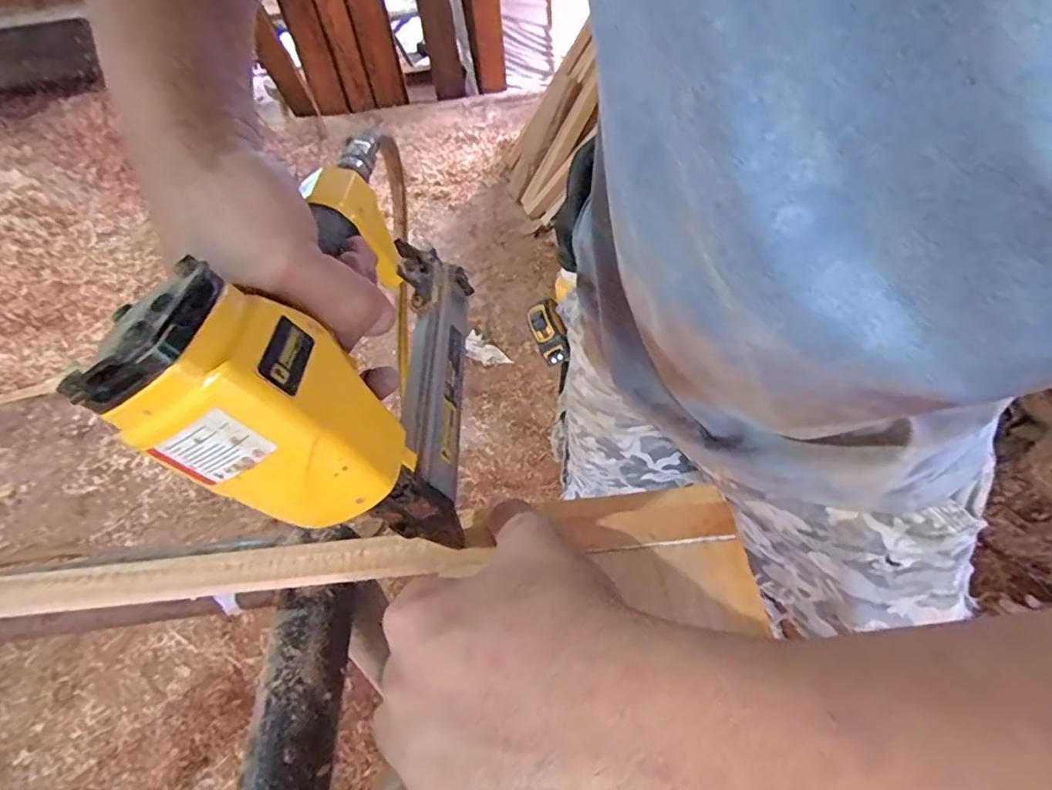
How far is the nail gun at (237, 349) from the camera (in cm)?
28.5
